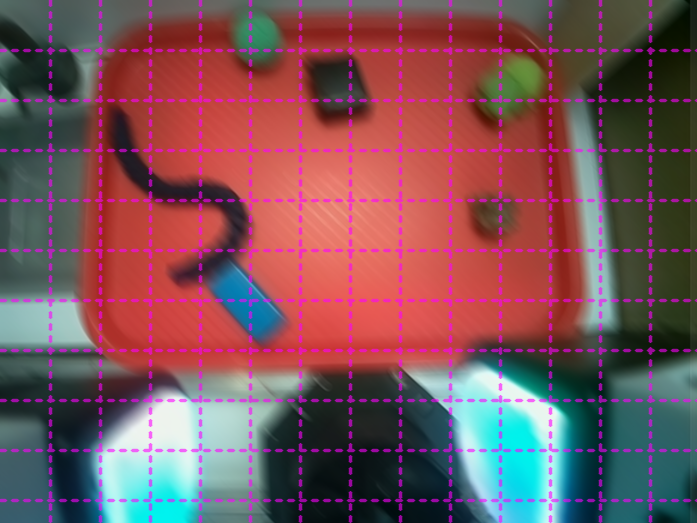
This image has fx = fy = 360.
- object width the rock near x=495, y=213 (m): 0.032
